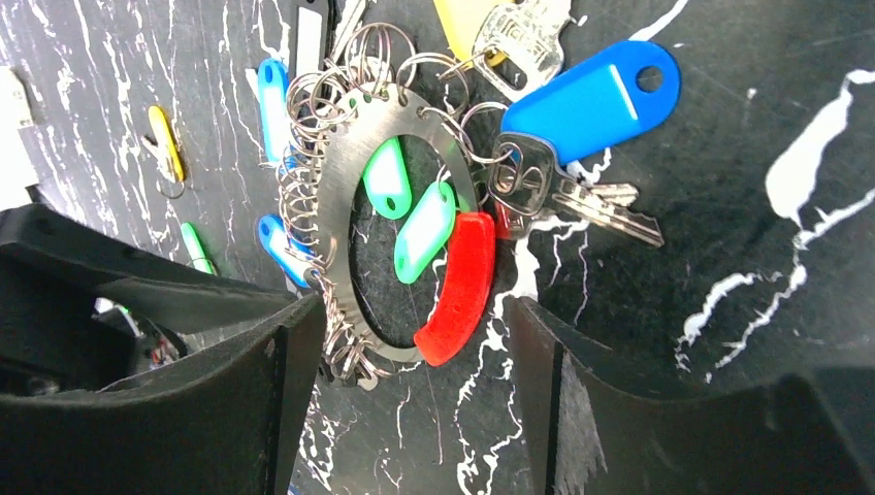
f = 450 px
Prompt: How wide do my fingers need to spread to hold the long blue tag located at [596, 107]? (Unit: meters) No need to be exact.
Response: 0.02

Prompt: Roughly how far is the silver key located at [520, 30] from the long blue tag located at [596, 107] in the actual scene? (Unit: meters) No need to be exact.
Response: 0.03

